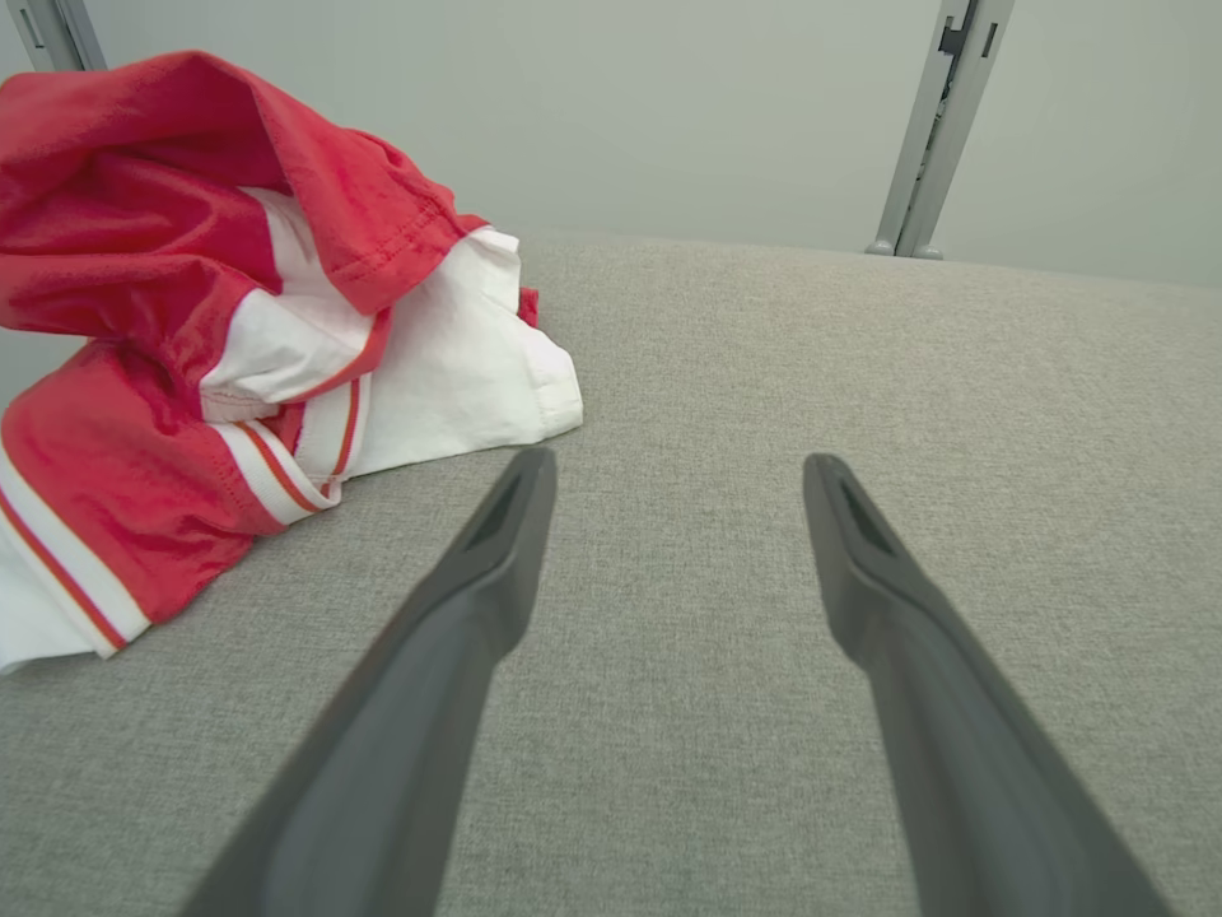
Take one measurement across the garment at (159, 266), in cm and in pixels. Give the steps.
True size ≈ 16.1 cm
Endpoints: (64, 73), (287, 526)
Size in pixels = √((287 - 64)² + (526 - 73)²) = 505 px
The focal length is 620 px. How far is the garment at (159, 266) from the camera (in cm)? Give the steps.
Depth = focal length · true size / size in pixels = 620 · 16.1 / 505 = 19.8 cm
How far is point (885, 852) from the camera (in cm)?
17.5
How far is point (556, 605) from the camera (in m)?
0.218
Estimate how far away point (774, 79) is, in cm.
72.1
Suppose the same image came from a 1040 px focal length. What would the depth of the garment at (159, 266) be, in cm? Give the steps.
Depth = focal length · true size / size in pixels = 1040 · 16.1 / 505 = 33.2 cm
